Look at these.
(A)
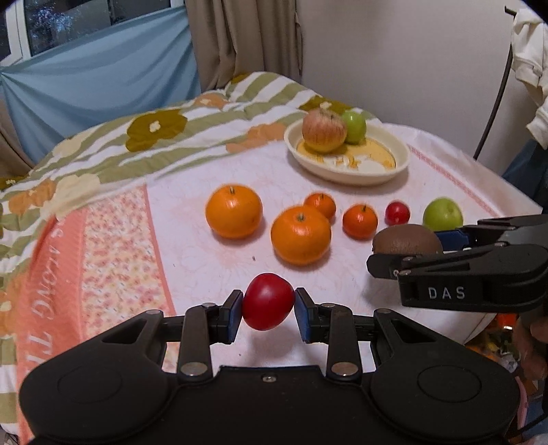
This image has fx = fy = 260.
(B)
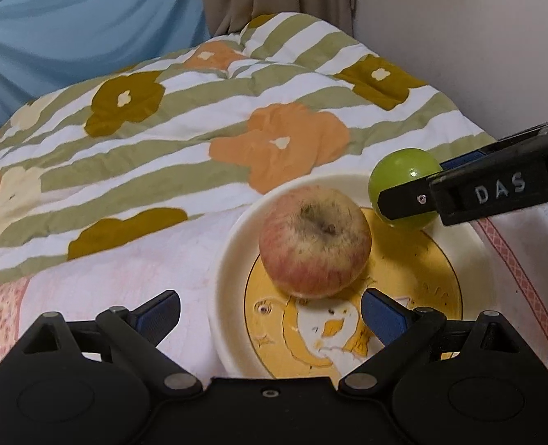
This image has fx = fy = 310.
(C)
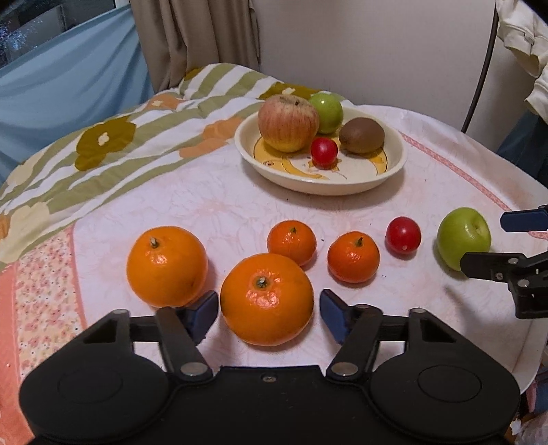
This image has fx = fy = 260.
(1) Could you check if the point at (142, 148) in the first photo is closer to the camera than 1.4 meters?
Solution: Yes.
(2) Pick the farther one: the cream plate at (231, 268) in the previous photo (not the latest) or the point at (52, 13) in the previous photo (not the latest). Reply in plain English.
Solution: The farther one is the point at (52, 13) in the previous photo (not the latest).
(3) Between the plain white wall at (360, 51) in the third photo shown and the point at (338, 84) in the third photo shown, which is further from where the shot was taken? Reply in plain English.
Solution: The point at (338, 84) in the third photo shown sits farther back.
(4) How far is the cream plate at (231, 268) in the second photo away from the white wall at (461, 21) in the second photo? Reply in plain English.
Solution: I'd say 0.956 meters.
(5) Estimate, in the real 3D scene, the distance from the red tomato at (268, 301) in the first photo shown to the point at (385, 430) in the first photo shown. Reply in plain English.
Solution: About 0.103 meters.
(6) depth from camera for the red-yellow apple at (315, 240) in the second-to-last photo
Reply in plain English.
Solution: The red-yellow apple at (315, 240) in the second-to-last photo sits about 0.167 meters away.
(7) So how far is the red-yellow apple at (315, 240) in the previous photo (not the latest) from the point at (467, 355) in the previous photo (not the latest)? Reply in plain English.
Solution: I get 0.111 meters.
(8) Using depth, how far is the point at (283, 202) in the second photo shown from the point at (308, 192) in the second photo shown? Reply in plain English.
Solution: Roughly 0.016 meters in a straight line.
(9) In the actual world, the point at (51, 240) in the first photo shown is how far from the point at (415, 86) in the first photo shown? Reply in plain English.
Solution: Roughly 1.237 meters in a straight line.
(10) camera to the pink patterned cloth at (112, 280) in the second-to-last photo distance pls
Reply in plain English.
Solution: Its depth is about 0.236 meters.
